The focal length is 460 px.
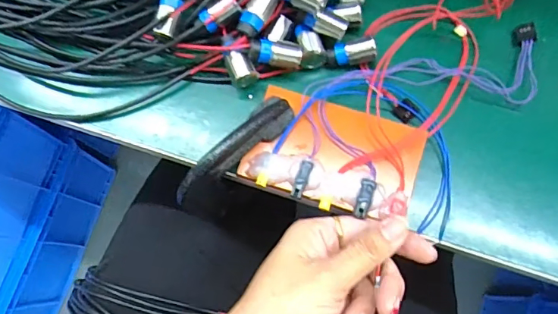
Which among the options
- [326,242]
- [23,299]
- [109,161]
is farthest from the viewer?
[109,161]

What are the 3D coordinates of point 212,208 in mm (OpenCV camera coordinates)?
(-62, 48, 433)

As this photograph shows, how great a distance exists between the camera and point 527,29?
1.112ft

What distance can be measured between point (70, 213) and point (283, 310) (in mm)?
851

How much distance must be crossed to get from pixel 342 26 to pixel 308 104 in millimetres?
59

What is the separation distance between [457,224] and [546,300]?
562 millimetres

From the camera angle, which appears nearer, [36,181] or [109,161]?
[36,181]

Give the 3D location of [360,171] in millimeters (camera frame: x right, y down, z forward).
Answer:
(56, 10, 314)

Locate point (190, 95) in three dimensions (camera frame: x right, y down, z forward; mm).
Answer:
(-67, -47, 348)

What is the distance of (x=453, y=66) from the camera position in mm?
333

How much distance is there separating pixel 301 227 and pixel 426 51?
0.535 ft

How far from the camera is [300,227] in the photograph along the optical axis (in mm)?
293

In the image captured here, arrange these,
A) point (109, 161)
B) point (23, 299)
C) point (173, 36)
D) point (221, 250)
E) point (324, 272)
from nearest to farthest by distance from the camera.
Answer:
point (324, 272)
point (173, 36)
point (221, 250)
point (23, 299)
point (109, 161)

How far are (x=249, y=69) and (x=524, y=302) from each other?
28.33 inches

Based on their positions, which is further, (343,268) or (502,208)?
(502,208)

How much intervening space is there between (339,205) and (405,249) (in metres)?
0.05

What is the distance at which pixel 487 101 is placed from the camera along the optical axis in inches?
13.05

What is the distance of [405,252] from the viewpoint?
0.968ft

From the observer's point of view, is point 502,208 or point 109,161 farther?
point 109,161

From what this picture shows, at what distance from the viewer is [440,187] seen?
321mm

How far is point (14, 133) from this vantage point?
71.7 centimetres

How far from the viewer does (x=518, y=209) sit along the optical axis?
0.31 meters

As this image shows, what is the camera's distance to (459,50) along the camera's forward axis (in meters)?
0.34
